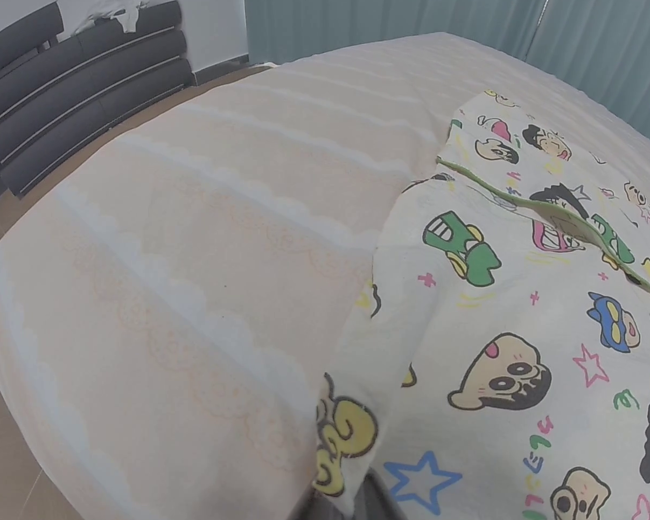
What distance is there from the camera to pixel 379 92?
32.0 cm

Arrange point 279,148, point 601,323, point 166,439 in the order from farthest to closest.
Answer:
1. point 279,148
2. point 601,323
3. point 166,439

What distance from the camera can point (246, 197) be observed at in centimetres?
17.5

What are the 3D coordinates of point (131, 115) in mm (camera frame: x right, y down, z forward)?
(-1062, -844, 1340)

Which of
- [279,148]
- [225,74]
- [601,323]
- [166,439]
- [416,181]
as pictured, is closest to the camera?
[166,439]

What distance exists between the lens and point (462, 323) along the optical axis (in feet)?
0.366

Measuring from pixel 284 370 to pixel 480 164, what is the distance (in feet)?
0.734

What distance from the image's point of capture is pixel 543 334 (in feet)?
0.345

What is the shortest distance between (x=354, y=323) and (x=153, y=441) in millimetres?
95

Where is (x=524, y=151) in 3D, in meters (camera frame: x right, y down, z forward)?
(0.198, -0.121, 0.244)

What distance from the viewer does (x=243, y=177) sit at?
190 mm

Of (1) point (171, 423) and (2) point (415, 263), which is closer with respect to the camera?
(1) point (171, 423)

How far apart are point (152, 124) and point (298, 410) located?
1.046 ft

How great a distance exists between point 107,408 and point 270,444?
0.075m

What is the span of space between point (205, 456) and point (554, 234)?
0.228 meters

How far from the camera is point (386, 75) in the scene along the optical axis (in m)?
0.381

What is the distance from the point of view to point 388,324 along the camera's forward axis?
0.344 feet

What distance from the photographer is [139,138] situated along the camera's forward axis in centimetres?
24.6

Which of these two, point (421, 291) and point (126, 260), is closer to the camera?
point (421, 291)

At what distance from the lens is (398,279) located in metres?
0.119

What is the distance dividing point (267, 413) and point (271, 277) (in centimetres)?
6.3

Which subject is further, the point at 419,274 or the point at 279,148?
the point at 279,148

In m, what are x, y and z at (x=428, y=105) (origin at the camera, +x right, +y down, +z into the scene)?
(0.116, -0.184, 0.302)
